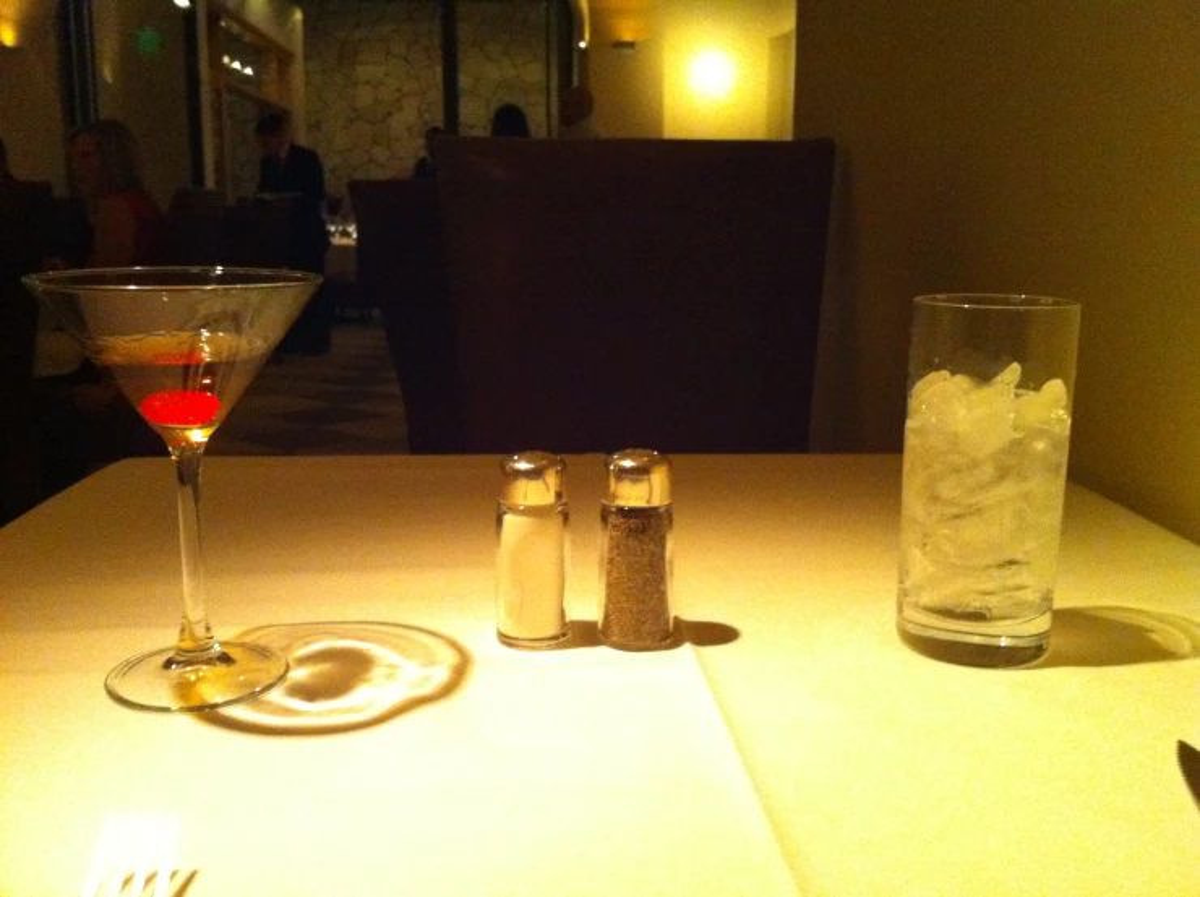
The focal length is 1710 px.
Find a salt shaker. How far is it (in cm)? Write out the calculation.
Location: (531, 550)
Endpoints: (529, 648), (534, 451)
Span in pixels = √((534 − 529)² + (648 − 451)²) = 197 px
True span ≈ 7.9 cm
Distance from the camera = focal length × true span ÷ span in pixels = 1710 × 7.9 ÷ 197 = 68.6 cm
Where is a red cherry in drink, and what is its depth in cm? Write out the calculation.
Location: (180, 407)
Endpoints: (138, 407), (219, 407)
Span in pixels = 219 − 138 = 81 px
True span ≈ 3.1 cm
Distance from the camera = focal length × true span ÷ span in pixels = 1710 × 3.1 ÷ 81 = 65.4 cm
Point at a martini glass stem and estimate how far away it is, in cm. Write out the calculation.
Location: (192, 558)
Endpoints: (185, 443), (197, 660)
Span in pixels = √((197 − 185)² + (660 − 443)²) = 217 px
True span ≈ 8.4 cm
Distance from the camera = focal length × true span ÷ span in pixels = 1710 × 8.4 ÷ 217 = 66.2 cm
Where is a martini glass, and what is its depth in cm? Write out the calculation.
Location: (184, 404)
Endpoints: (174, 268), (200, 709)
Span in pixels = √((200 − 174)² + (709 − 268)²) = 442 px
True span ≈ 16.7 cm
Distance from the camera = focal length × true span ÷ span in pixels = 1710 × 16.7 ÷ 442 = 64.6 cm
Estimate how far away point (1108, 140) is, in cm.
93.0
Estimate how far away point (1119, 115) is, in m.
0.916
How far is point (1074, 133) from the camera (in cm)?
97.3
